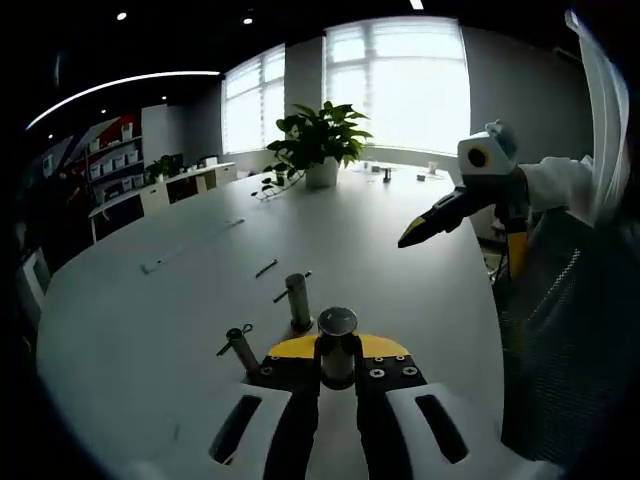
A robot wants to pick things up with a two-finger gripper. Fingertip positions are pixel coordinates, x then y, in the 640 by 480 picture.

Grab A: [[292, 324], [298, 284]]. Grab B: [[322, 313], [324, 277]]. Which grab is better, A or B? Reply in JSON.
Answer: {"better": "A", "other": "slips"}

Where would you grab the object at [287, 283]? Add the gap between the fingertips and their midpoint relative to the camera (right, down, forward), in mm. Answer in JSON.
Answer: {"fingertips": [[270, 305], [325, 296]], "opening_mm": 58, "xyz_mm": [-36, 59, 212]}

